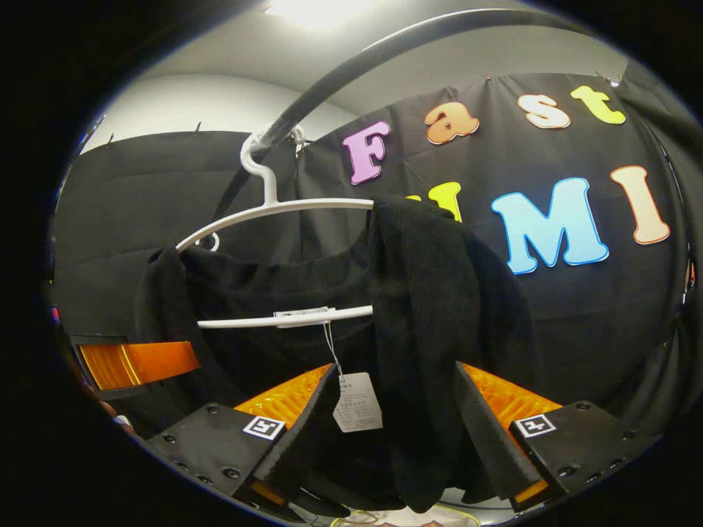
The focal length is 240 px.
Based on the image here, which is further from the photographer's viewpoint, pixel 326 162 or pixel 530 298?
pixel 326 162

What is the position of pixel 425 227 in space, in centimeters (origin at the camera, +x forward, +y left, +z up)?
(15.0, -4.9, 2.8)

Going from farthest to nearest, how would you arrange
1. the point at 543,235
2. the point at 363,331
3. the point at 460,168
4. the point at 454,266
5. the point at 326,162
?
the point at 326,162 > the point at 460,168 > the point at 543,235 > the point at 363,331 > the point at 454,266

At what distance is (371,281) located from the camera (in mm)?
169

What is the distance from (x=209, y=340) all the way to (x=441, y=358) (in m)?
0.201

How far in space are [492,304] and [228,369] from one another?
0.808 feet

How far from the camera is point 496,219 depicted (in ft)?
2.121

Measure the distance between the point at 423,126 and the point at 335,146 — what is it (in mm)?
477

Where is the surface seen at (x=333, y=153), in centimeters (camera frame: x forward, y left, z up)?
(111.4, 12.0, 65.5)

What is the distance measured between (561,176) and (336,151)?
1036mm

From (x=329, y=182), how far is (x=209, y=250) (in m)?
1.012

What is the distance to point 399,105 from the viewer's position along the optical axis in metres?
0.903

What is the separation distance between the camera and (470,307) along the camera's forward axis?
146mm

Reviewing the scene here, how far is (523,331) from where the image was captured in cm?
15.5

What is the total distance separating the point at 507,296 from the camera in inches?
6.15

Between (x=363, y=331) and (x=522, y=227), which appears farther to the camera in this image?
(x=522, y=227)

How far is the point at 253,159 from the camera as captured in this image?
7.58 inches

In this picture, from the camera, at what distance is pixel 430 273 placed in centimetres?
14.8

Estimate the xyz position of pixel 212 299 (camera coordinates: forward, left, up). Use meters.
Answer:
(0.196, 0.137, -0.037)

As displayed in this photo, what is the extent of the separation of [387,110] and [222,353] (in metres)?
1.264

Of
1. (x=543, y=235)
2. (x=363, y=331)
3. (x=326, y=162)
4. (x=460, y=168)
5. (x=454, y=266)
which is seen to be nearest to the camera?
(x=454, y=266)

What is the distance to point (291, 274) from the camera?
8.74 inches

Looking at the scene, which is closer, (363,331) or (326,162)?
(363,331)
